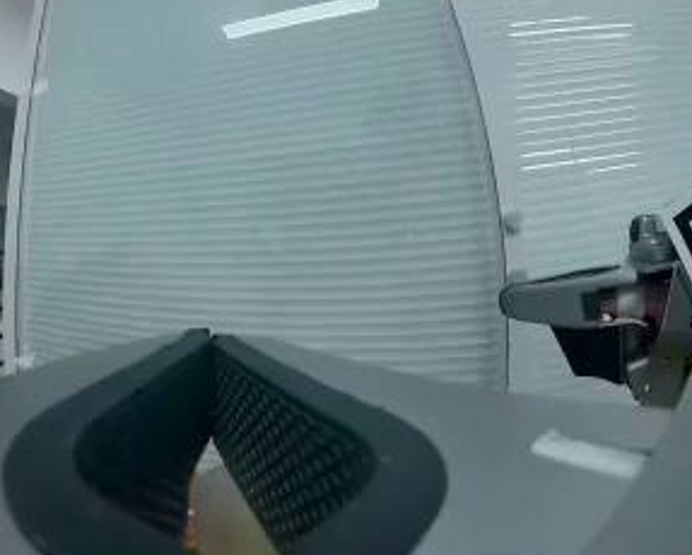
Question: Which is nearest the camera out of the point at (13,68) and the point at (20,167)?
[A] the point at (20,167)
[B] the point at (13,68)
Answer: [A] the point at (20,167)

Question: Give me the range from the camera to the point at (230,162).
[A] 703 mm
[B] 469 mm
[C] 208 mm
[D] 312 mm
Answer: [A] 703 mm

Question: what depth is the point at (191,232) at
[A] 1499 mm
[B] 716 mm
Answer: [B] 716 mm

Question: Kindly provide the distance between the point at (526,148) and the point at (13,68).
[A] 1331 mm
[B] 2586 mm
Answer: [B] 2586 mm

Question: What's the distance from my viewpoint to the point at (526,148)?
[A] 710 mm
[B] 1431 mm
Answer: [A] 710 mm

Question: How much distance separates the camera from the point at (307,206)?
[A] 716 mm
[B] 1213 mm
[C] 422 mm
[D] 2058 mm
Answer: [A] 716 mm

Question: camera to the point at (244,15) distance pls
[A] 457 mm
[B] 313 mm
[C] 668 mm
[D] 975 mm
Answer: [C] 668 mm

